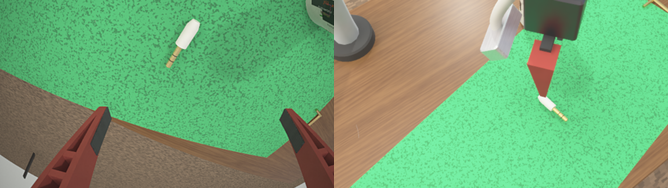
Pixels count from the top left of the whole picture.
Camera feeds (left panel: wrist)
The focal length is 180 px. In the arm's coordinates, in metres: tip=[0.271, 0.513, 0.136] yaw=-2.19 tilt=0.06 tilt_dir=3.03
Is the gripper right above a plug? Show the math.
Plug: pixel (184, 40)
Going straight down, the gripper lands at: (187, 31)
Gap right in the picture ≈ -0.003 m
Gap up in the picture ≈ -0.010 m
Picture right, in the arm's axes = (cos(yaw), sin(yaw)) = (cos(-2.19), sin(-2.19)) = (-0.580, -0.814)
Picture up, in the arm's axes = (-sin(yaw), cos(yaw)) = (0.814, -0.580)
Move = gap right * picture right + gap up * picture up = -0.003 * (-0.580, -0.814) + (-0.010) * (0.814, -0.580) = (-0.006, 0.008) m
Target = tip + move = (0.271, 0.513) + (-0.006, 0.008) = (0.265, 0.521) m
Distance to move = sqrt((-0.006)^2 + 0.008^2) = 0.010 m
Lined up (within 0.02 m)? 0.010 < 0.02, so yes
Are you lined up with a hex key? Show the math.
Hex key: pixel (316, 117)
Going straight down, the gripper lands at: (187, 31)
Gap right in the picture ≈ 0.264 m
Gap up in the picture ≈ -0.152 m
Picture right, in the arm's axes = (cos(yaw), sin(yaw)) = (cos(-2.19), sin(-2.19)) = (-0.580, -0.814)
Picture up, in the arm's axes = (-sin(yaw), cos(yaw)) = (0.814, -0.580)
Move = gap right * picture right + gap up * picture up = 0.264 * (-0.580, -0.814) + (-0.152) * (0.814, -0.580) = (-0.277, -0.127) m
Target = tip + move = (0.271, 0.513) + (-0.277, -0.127) = (-0.006, 0.386) m
Distance to move = sqrt((-0.277)^2 + (-0.127)^2) = 0.305 m
Lined up (within 0.02 m)? 0.305 >= 0.02, so no
